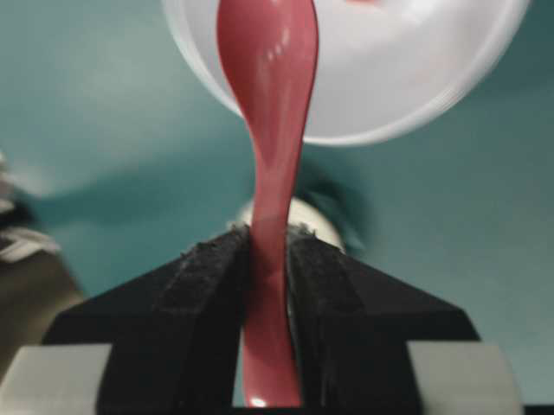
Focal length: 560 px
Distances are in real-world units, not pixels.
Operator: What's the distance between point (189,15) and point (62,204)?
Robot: approx. 0.233m
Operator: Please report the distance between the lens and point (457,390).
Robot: approx. 0.070m
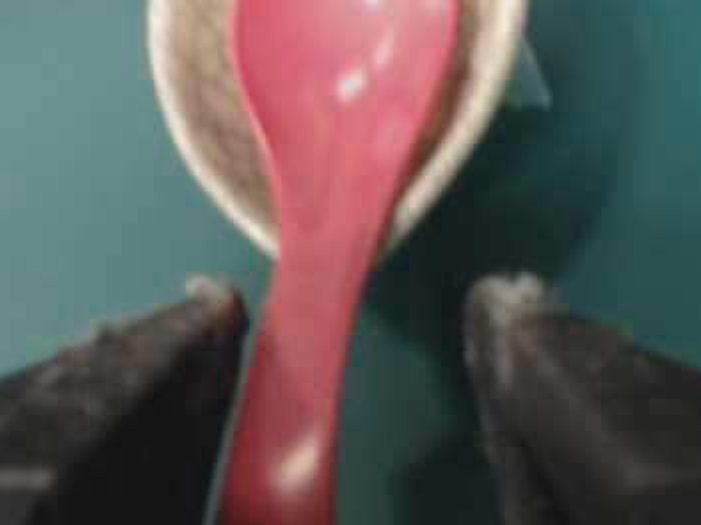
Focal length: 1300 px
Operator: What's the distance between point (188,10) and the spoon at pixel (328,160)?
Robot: approx. 0.044m
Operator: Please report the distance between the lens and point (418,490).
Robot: approx. 0.192m
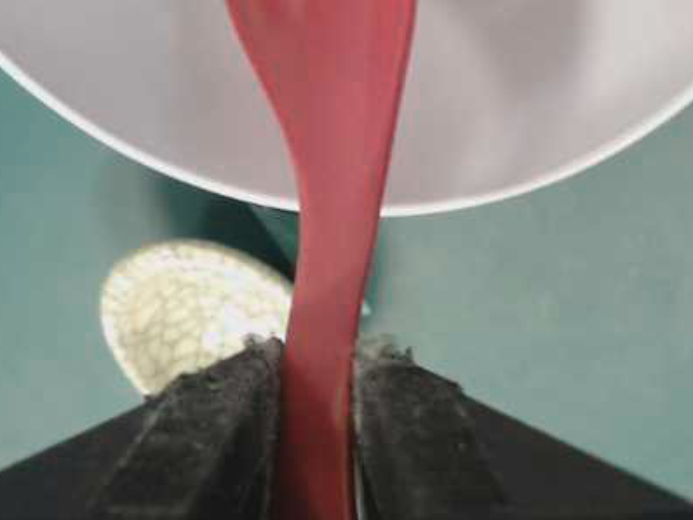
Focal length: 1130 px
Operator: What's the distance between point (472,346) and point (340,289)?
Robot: approx. 0.141m
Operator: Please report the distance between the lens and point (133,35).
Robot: approx. 0.201m
